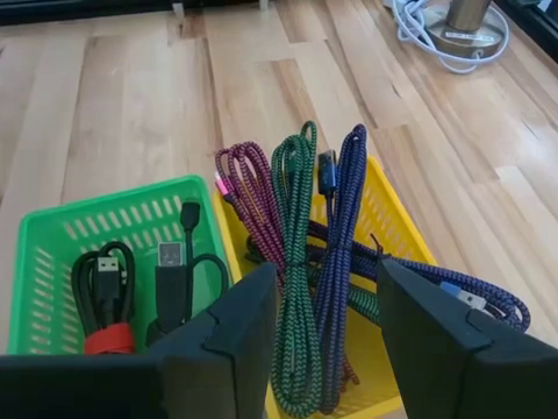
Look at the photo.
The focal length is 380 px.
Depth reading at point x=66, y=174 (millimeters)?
328 mm
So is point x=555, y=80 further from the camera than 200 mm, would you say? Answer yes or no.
yes
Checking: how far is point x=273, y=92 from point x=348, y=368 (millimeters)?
279 mm
